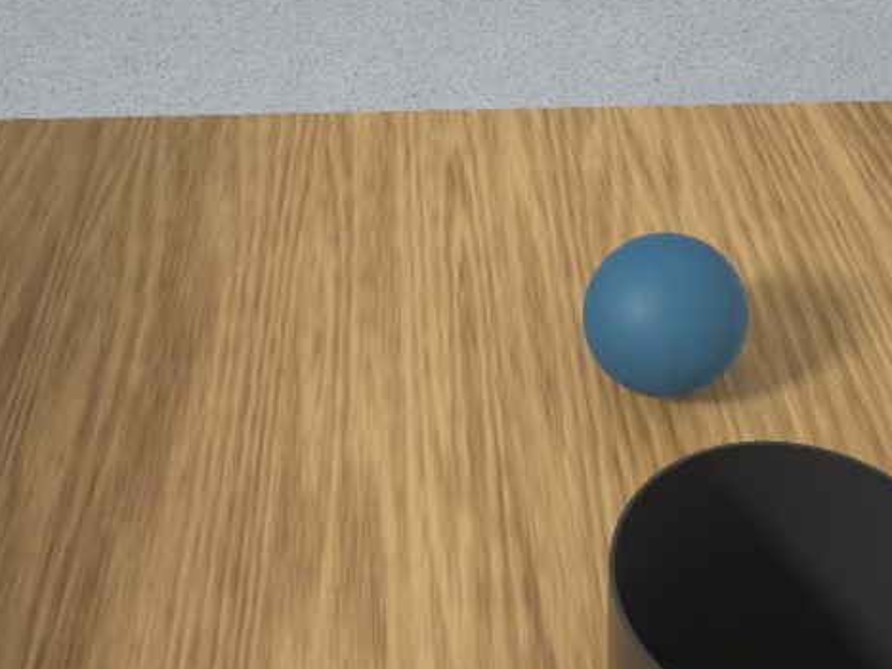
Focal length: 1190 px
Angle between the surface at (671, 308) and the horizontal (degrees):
47
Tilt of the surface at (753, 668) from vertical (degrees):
6
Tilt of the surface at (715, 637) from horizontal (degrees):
84
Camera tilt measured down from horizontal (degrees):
40
